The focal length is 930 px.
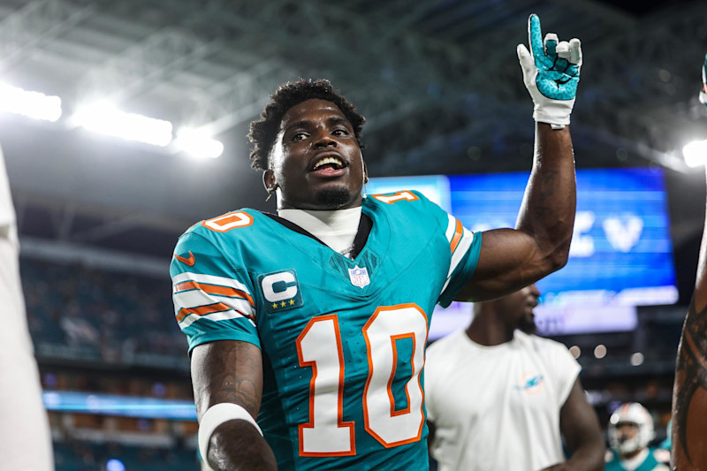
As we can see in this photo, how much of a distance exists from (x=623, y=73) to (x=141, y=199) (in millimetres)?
8539

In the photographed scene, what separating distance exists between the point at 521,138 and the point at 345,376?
15282mm

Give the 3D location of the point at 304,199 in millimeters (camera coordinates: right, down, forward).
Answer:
(-134, -99, 2531)

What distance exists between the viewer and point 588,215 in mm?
15383

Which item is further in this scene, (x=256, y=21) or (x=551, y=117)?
(x=256, y=21)

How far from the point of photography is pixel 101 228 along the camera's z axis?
68.7ft

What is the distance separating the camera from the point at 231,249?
2305 millimetres

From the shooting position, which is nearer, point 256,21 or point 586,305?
point 256,21

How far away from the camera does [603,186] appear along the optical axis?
15.5m

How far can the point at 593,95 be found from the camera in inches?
604

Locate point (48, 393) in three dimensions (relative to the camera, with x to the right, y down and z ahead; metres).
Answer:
(-5.19, 2.69, 15.75)

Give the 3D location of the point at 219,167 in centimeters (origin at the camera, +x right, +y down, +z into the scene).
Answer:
(-232, -118, 1606)

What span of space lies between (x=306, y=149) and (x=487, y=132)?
14.3m

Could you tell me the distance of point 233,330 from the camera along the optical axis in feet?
7.23

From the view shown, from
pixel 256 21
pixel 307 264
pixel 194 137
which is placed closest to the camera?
pixel 307 264

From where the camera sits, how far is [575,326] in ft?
51.9

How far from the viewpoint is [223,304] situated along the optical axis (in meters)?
2.21

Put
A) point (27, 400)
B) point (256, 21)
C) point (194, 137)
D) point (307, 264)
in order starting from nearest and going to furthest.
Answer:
point (27, 400), point (307, 264), point (256, 21), point (194, 137)

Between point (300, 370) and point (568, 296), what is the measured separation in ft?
44.7

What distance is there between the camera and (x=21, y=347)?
111cm

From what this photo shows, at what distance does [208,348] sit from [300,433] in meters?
0.30

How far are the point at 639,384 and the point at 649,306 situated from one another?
358cm

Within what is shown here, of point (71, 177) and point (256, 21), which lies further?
point (71, 177)
